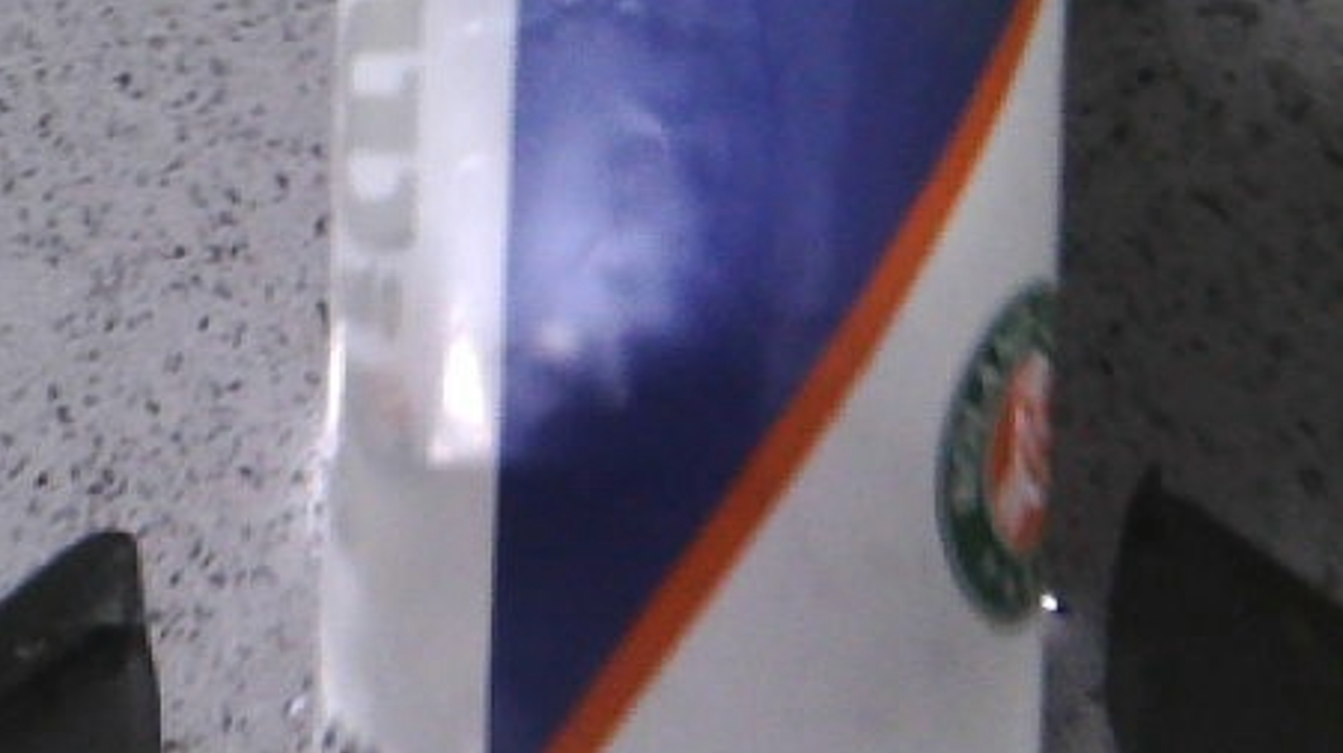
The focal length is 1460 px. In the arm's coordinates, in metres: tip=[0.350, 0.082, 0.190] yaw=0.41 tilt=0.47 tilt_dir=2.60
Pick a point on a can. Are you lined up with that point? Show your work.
Can: pixel (704, 257)
Spot straight below the gripper: (652, 614)
Gap right in the picture ≈ 0.006 m
Gap up in the picture ≈ 0.029 m
Picture right, in the arm's axes = (cos(yaw), sin(yaw)) = (cos(0.41), sin(0.41)) = (0.917, 0.399)
Picture up, in the arm's axes = (-sin(yaw), cos(yaw)) = (-0.399, 0.917)
Move = gap right × picture right + gap up × picture up = 0.006 × (0.917, 0.399) + 0.029 × (-0.399, 0.917) = (-0.006, 0.029) m
Goal = tip + move = (0.350, 0.082) + (-0.006, 0.029) = (0.344, 0.111) m
Length of the move = √((-0.006)² + 0.029²) = 0.030 m
Lined up (within 0.02 m)? 0.030 ≥ 0.02, so no
